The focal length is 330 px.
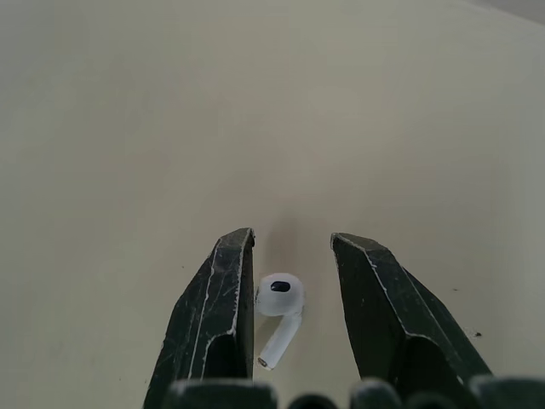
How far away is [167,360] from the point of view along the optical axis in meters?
0.06

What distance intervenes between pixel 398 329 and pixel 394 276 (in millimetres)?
12

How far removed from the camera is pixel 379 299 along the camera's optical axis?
0.222ft

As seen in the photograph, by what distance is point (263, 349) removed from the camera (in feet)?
0.34

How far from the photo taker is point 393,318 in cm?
6.2

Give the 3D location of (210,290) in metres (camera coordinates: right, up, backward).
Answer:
(-0.013, -0.017, -0.066)

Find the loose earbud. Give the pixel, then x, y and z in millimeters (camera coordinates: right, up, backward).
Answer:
[279, 299], at (2, -29, -104)

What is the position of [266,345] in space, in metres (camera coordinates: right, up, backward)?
(-0.002, -0.043, -0.102)

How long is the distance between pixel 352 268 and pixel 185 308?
0.04 metres

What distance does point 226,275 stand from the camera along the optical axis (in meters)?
0.07

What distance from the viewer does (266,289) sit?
0.346 feet

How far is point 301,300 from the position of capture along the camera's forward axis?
10.3 cm

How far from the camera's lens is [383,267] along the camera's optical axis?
0.07 metres
